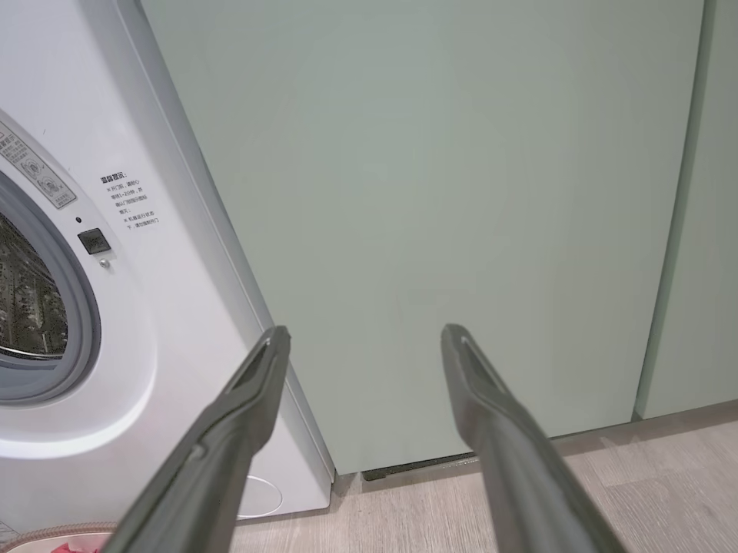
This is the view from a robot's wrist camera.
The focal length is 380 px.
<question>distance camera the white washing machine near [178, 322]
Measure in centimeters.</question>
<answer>38.0 cm.</answer>
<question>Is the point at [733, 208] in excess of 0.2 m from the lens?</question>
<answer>Yes.</answer>
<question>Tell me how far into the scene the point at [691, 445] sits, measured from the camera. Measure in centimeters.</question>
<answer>54.3 cm.</answer>
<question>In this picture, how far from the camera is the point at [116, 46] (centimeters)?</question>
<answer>28.7 cm.</answer>
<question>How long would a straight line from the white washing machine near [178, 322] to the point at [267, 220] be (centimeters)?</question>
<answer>14.4 cm.</answer>
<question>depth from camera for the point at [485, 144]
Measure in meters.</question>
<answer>0.335 m.</answer>
